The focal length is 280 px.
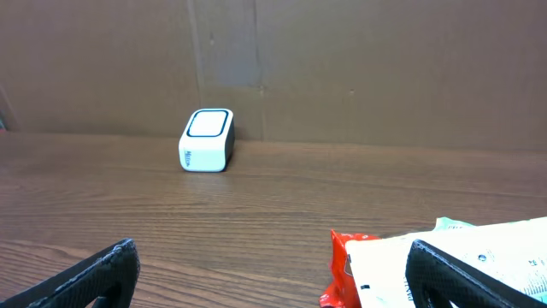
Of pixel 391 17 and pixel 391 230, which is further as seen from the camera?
pixel 391 17

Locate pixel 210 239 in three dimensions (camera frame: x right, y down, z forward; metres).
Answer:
(-0.079, 0.114, 0.363)

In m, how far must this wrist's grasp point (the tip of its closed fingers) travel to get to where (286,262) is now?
0.247

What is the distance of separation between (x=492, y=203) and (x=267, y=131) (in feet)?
1.428

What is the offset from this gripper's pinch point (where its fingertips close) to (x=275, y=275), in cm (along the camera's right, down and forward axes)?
(0.5, 10.1, 21.1)

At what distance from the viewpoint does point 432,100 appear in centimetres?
54.4

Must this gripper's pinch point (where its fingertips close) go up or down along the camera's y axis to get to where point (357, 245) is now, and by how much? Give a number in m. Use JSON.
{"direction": "down", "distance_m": 0.046}

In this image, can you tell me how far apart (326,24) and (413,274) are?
52.8 centimetres

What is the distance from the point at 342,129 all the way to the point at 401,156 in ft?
0.435

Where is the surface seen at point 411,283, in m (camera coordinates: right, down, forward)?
(0.047, 0.044, 0.092)

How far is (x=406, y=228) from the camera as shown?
0.364 metres

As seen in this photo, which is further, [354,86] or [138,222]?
[354,86]

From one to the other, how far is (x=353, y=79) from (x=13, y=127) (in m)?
1.008

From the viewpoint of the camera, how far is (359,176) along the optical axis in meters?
0.487

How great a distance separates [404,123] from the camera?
1.886 feet

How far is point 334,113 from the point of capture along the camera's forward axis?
23.63 inches

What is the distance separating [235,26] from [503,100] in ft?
1.768

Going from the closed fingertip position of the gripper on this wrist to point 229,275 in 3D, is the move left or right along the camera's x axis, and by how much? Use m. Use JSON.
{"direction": "left", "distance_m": 0.046}

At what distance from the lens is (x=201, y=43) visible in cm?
60.1

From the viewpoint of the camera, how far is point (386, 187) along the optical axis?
452 mm

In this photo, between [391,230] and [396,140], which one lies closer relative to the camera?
[391,230]

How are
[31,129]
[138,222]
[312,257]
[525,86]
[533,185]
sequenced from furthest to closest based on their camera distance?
[31,129], [525,86], [533,185], [138,222], [312,257]

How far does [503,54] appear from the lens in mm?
486

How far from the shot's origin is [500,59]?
19.34 inches

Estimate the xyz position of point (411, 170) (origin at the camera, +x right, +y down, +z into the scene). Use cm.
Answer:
(25.3, 3.2, 49.6)

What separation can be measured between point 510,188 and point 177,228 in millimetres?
513

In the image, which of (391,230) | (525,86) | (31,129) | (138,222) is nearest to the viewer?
(391,230)
